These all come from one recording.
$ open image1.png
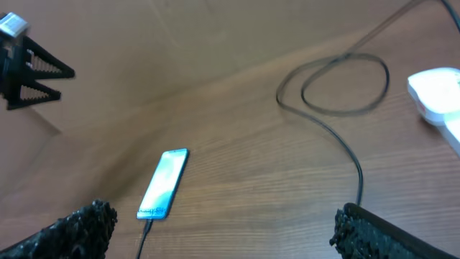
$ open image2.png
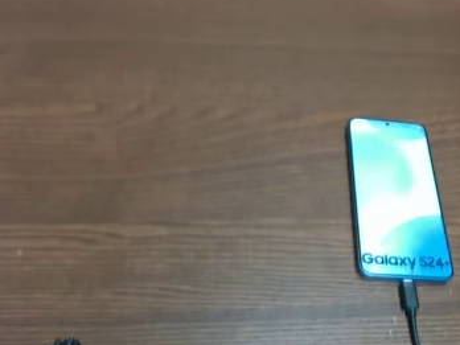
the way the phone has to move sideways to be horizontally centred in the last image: left.
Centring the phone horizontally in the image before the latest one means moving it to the right.
